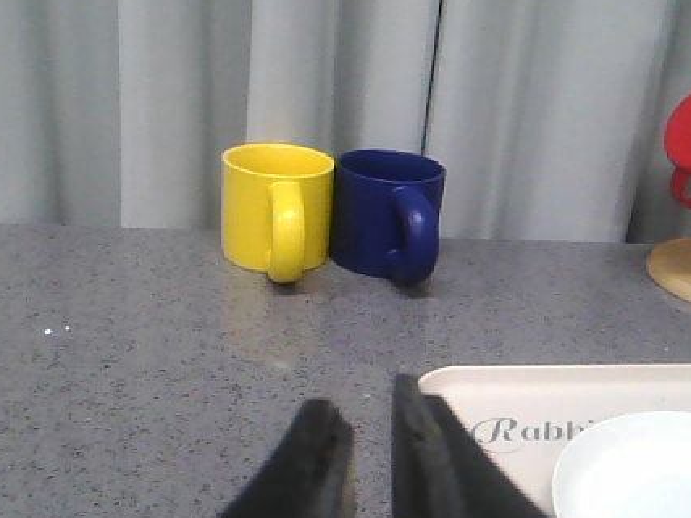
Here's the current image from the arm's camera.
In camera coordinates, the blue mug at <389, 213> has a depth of 59.4 cm.
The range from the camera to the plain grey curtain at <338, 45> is 66.5 cm.
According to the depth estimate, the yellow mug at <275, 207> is 56.8 cm from the camera.
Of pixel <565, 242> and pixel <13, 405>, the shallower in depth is pixel <13, 405>.
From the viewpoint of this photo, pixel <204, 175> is 68.4 cm away.
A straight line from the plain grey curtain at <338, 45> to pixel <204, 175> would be 15.8 cm long.
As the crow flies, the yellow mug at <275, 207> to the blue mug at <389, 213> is 8.8 cm.
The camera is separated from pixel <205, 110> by 66.5 cm.
